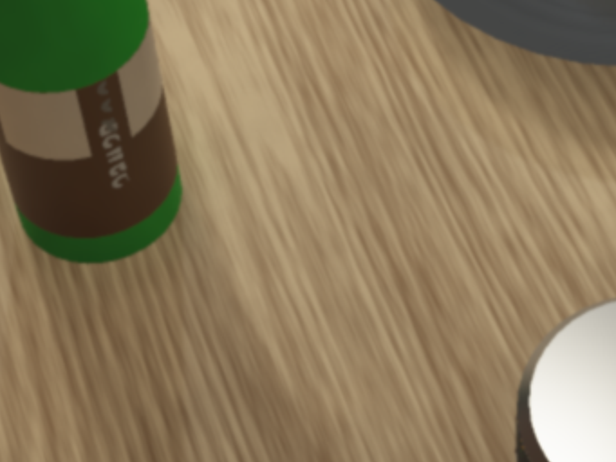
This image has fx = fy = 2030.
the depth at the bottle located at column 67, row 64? 24.2 inches
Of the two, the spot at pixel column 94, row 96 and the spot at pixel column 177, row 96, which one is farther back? the spot at pixel column 177, row 96
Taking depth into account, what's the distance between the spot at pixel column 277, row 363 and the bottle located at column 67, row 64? 4.9 inches
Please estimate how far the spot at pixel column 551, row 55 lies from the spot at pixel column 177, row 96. 5.4 inches
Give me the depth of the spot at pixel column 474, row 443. 25.4 inches
